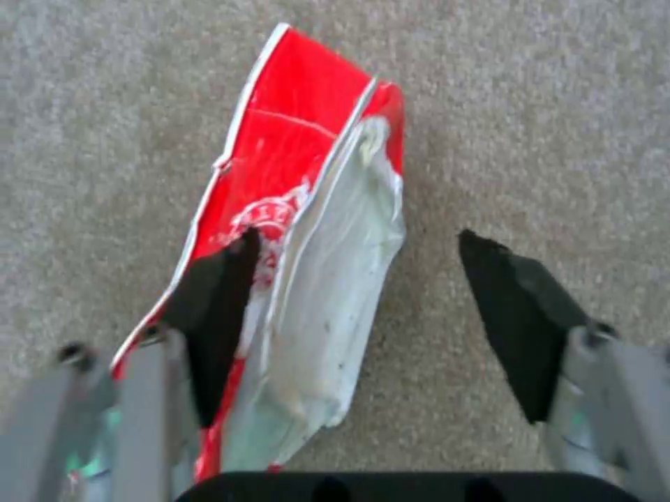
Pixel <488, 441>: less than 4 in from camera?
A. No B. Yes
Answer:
A
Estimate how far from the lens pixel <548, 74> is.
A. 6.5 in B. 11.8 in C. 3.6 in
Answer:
A
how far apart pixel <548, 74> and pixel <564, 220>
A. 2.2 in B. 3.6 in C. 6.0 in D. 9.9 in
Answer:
A
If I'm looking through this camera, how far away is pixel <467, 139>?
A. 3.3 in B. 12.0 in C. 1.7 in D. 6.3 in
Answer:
D
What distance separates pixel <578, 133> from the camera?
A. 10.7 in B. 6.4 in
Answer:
B
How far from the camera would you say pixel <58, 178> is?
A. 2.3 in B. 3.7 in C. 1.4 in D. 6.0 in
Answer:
D
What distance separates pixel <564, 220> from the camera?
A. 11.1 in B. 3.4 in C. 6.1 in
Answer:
C
